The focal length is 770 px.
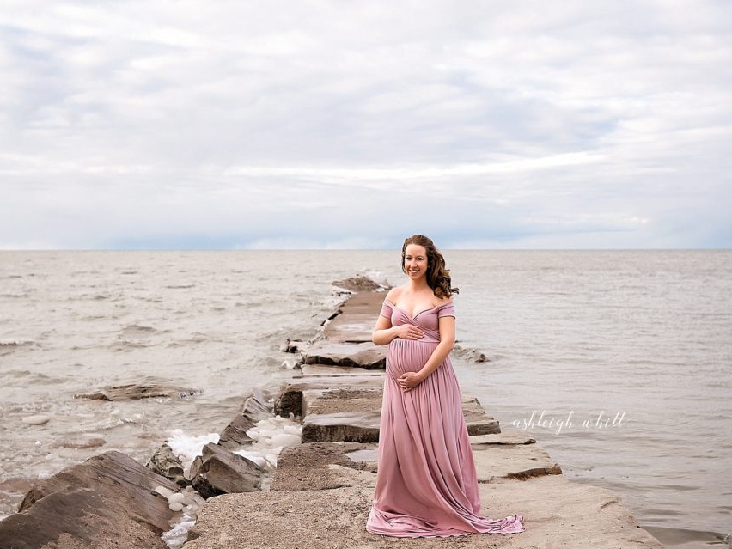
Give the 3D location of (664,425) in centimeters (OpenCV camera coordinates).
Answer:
(348, 176, 889)

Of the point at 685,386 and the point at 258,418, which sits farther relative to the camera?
the point at 685,386

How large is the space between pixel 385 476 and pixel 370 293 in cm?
2140

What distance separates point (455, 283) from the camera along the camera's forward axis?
4444 centimetres

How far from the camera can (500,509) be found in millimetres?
4687

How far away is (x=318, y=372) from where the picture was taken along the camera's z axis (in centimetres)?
1012

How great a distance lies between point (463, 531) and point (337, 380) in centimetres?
499

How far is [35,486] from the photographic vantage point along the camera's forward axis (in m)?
4.75

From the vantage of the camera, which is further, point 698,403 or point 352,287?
point 352,287

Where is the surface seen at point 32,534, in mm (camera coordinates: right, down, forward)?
(-1741, 1359, 4006)

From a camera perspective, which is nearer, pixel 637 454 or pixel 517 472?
pixel 517 472

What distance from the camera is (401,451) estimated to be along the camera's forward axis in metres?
4.39

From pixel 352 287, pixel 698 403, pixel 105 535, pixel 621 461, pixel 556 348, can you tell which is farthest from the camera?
pixel 352 287

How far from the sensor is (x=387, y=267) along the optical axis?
7182cm

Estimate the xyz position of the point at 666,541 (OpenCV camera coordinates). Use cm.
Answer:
(216, 192, 546)

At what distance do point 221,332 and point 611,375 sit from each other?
11.0 metres

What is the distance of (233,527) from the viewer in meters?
4.37

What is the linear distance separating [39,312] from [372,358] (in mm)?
18530

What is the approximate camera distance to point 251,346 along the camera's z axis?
17.2m

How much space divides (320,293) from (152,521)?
30.5 metres

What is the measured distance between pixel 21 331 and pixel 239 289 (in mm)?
19024

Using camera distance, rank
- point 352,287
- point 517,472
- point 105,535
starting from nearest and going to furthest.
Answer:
1. point 105,535
2. point 517,472
3. point 352,287

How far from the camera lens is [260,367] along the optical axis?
46.8 ft
